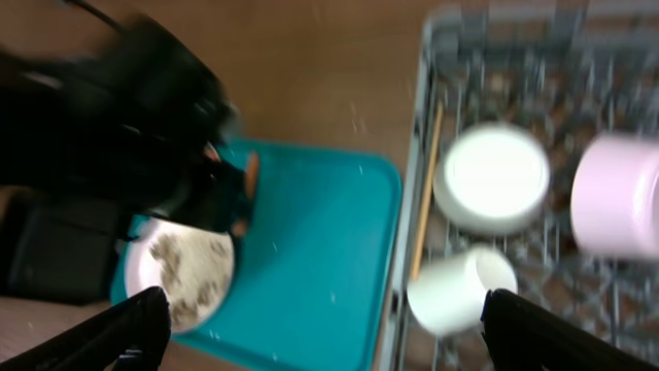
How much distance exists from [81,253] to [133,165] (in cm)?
46.3

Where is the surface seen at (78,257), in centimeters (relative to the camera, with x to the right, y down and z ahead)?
(-42.5, 12.6, 56.7)

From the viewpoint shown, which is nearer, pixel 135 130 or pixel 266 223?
pixel 135 130

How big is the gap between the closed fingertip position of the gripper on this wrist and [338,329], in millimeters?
354

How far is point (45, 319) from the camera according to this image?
0.556m

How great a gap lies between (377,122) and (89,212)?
1.736 feet

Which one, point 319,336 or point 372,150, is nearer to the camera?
point 319,336

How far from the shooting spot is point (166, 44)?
0.700 ft

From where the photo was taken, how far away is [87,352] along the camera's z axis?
63 mm

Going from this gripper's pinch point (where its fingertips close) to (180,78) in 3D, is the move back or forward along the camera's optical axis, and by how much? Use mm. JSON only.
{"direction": "forward", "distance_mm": 126}

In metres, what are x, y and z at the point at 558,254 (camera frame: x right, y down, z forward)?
(0.255, 0.077, 0.363)

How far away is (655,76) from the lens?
399 mm

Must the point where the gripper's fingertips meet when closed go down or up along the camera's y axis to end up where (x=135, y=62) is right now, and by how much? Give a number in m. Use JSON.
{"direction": "up", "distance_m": 0.111}

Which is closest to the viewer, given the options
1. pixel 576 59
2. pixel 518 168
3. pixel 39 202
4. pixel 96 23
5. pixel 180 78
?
pixel 180 78

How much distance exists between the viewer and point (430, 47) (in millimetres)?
411

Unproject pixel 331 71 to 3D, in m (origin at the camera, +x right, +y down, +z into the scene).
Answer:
(0.008, -0.183, 0.544)

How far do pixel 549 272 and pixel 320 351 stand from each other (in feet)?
0.920

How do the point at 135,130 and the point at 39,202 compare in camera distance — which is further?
the point at 39,202

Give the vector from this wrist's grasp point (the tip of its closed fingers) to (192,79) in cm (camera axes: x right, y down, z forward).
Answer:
(-9.1, -10.5, 13.0)

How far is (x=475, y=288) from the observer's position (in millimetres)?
299

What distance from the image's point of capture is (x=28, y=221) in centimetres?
62.6

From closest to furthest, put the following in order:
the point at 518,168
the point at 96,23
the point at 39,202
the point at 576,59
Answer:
the point at 518,168 → the point at 576,59 → the point at 39,202 → the point at 96,23

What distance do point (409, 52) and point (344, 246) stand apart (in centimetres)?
31.3

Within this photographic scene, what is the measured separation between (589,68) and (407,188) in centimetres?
29.0

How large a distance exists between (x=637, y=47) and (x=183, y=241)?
2.080ft

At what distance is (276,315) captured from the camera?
444mm

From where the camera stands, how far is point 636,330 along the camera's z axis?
32.5 centimetres
